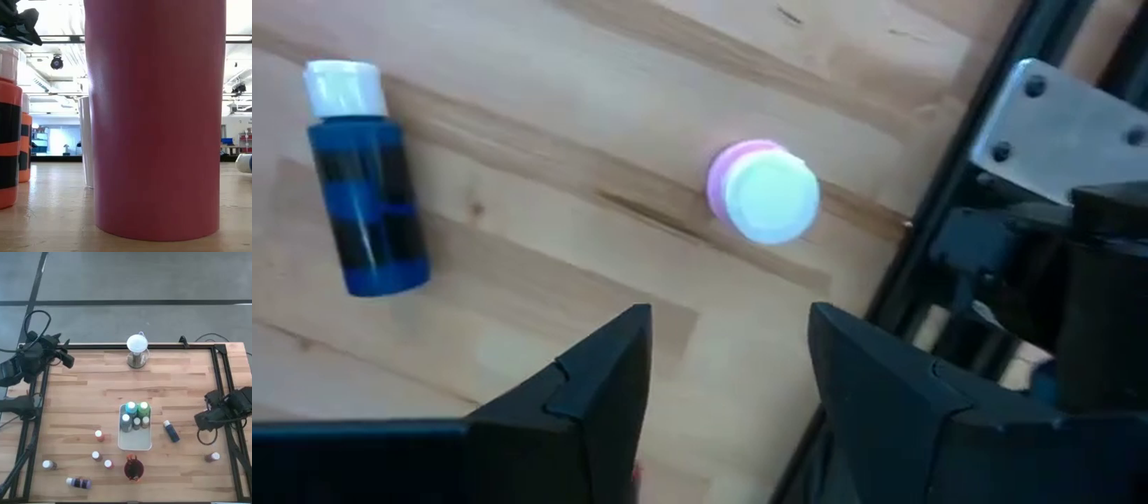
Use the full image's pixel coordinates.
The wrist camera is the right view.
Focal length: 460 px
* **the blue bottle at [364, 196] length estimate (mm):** 100
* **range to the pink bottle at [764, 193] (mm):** 127
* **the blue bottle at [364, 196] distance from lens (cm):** 19
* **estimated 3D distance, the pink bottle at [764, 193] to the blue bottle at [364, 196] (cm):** 17
